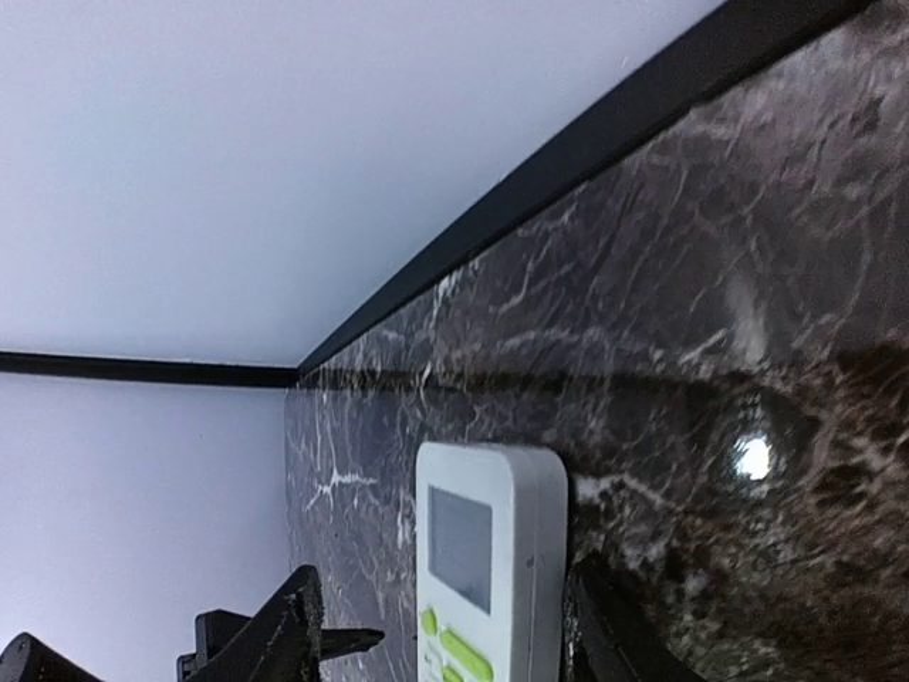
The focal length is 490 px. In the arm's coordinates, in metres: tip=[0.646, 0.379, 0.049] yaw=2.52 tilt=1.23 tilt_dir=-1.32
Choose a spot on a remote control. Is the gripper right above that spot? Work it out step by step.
Remote control: at (492, 570)
Spot straight below the gripper: (488, 582)
Error right in the picture ≈ 0.001 m
Error up in the picture ≈ 0.003 m
Picture right, in the arm's axes = (cos(yaw), sin(yaw)) = (cos(2.52), sin(2.52)) = (-0.813, 0.582)
Picture up, in the arm's axes = (-sin(yaw), cos(yaw)) = (-0.582, -0.813)
Move = error right × picture right + error up × picture up = 0.001 × (-0.813, 0.582) + 0.003 × (-0.582, -0.813) = (-0.003, -0.002) m
New position = tip + move = (0.646, 0.379) + (-0.003, -0.002) = (0.643, 0.377) m
Length of the move = √((-0.003)² + (-0.002)²) = 0.004 m
Lined up (within 0.02 m)? 0.004 < 0.02, so yes
